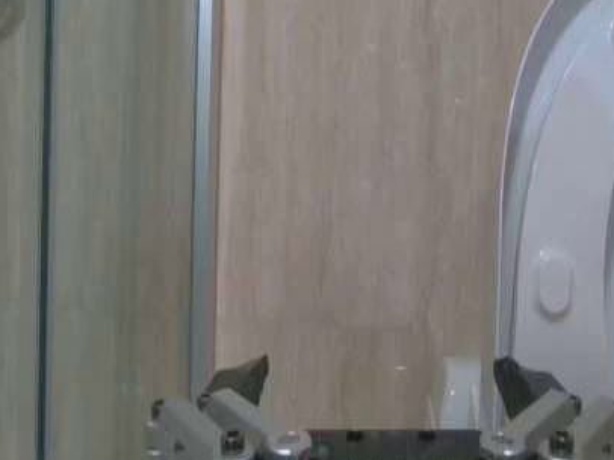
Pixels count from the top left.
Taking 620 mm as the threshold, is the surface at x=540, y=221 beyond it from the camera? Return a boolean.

false

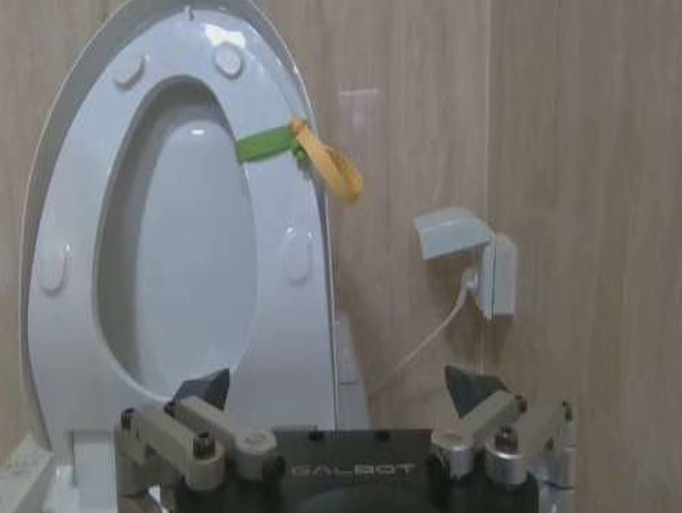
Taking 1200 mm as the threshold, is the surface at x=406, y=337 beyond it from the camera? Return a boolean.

false

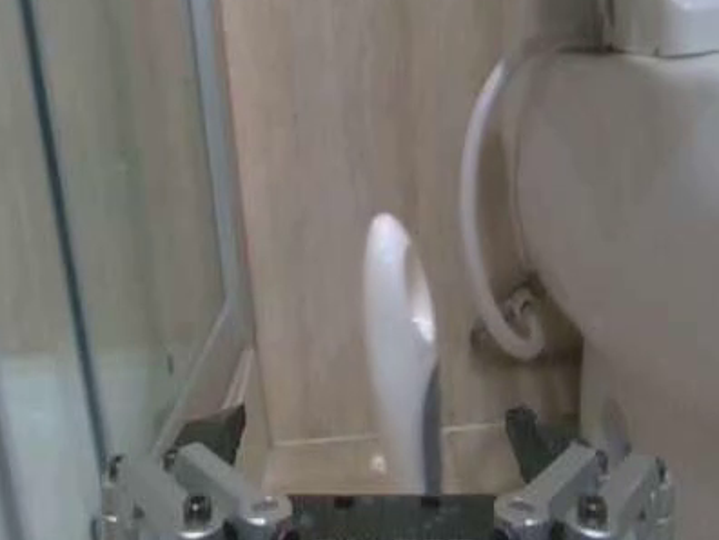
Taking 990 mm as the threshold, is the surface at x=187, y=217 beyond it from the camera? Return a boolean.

false

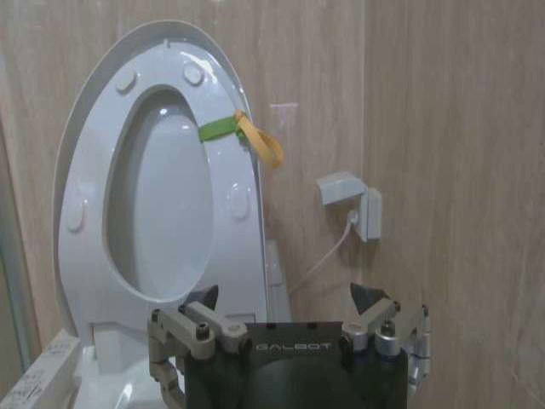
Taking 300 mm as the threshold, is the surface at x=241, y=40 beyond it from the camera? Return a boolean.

true

